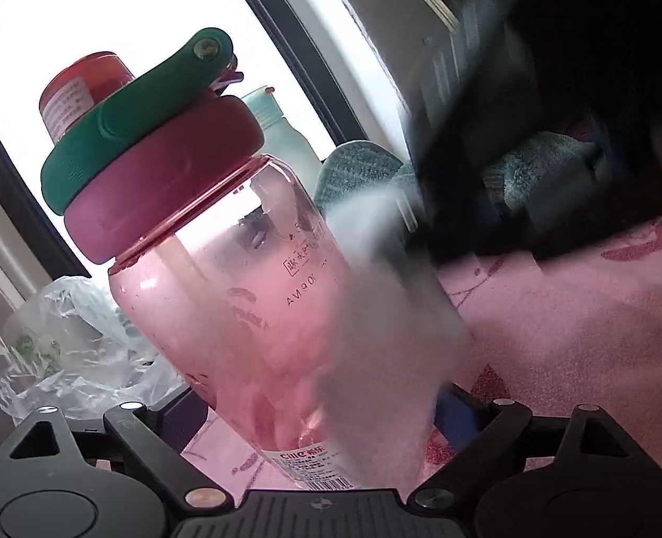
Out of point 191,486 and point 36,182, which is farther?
point 36,182

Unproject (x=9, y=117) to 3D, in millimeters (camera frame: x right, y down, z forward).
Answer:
(-648, -317, 548)

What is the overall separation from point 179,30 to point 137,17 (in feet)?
0.331

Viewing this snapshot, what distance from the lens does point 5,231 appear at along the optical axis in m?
0.554

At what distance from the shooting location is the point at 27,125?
0.568m

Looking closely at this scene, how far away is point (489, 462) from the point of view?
0.216 ft

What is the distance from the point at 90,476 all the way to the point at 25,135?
0.826 meters

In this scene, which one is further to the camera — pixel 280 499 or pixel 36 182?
pixel 36 182

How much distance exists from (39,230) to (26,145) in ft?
0.582

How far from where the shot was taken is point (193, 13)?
1.993 ft

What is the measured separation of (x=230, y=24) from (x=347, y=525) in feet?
2.492

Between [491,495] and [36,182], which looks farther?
[36,182]

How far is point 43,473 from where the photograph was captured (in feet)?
0.166

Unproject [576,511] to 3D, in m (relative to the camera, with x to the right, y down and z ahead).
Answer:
(0.040, 0.039, 0.045)

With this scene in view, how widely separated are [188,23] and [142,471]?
0.789 m

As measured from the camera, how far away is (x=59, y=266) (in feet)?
2.079

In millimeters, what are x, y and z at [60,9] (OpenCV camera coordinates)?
(-556, -549, 531)

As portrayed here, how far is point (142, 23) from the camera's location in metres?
0.596

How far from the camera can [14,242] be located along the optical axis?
56.9 cm

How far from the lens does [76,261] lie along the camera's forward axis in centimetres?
63.6
